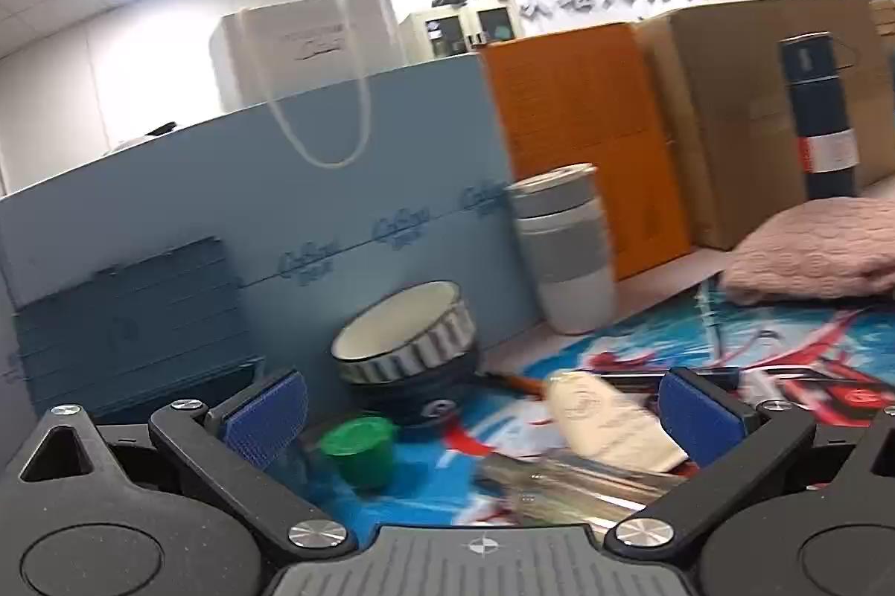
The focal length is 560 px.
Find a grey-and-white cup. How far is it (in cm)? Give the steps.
Pixel: (564, 251)
Edge pixels: (524, 261), (610, 241)
Apparent span = √((610 − 524)² + (261 − 241)²) = 88 px
Actual span ≈ 8.0 cm
Depth = focal length × actual span / apparent span = 560 × 8.0 / 88 = 50.9 cm
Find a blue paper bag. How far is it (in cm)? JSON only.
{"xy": [240, 206], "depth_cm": 42.2}
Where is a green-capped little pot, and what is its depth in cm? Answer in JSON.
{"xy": [359, 449], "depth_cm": 32.6}
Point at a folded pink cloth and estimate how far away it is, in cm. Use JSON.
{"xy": [858, 251], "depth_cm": 37.1}
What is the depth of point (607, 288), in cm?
50.3
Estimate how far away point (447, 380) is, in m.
0.392
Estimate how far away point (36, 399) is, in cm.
32.2
